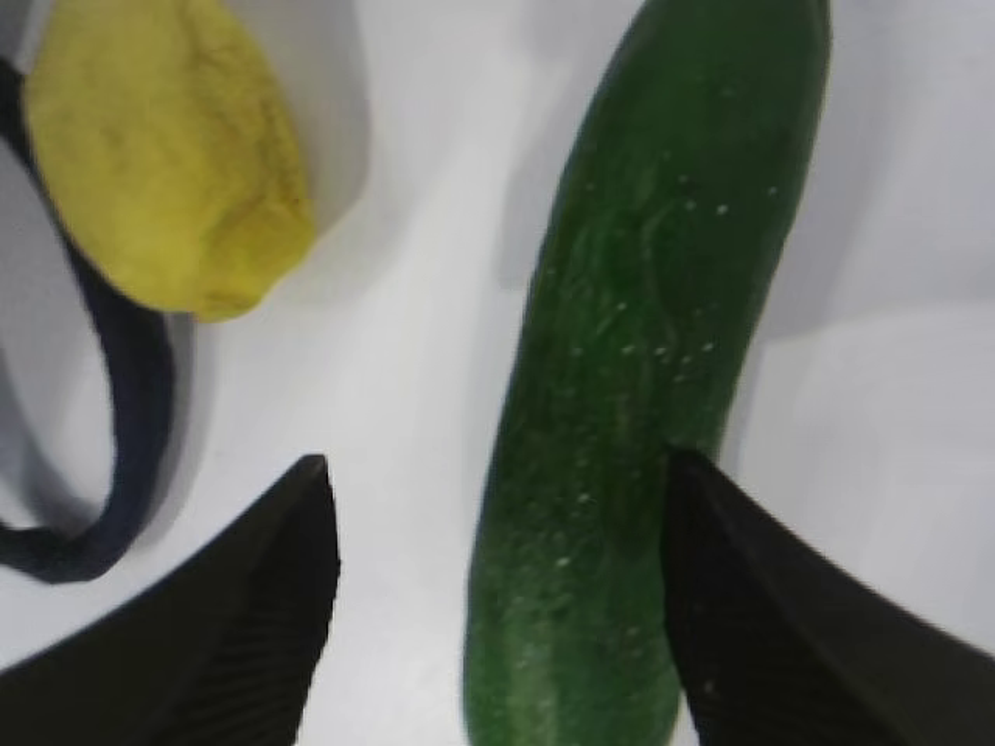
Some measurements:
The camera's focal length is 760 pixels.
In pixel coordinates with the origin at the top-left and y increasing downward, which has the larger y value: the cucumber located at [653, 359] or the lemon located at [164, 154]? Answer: The cucumber
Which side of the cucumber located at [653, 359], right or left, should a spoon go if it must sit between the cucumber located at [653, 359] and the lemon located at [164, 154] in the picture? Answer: Left
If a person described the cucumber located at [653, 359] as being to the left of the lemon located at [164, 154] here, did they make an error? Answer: Yes
